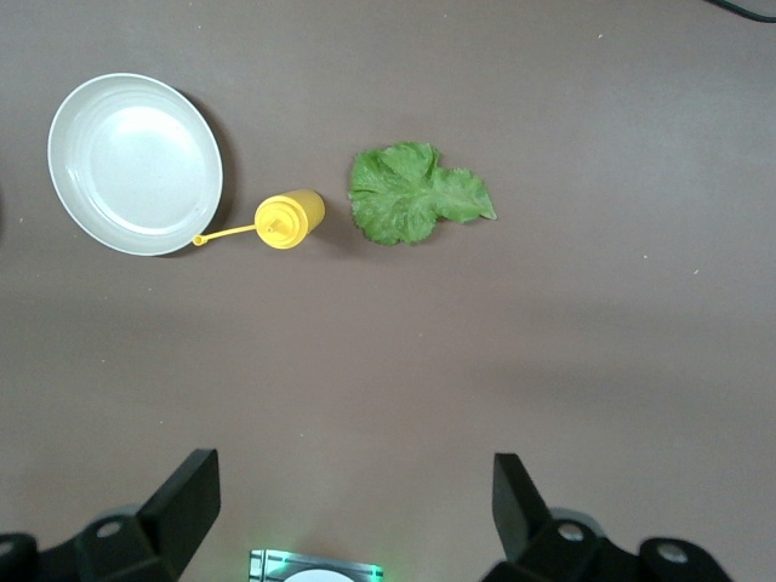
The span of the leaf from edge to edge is 5.6 in.
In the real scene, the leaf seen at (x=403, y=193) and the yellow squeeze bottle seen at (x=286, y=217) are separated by 6.8 in, point to point.
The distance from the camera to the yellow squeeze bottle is 16.1 in.
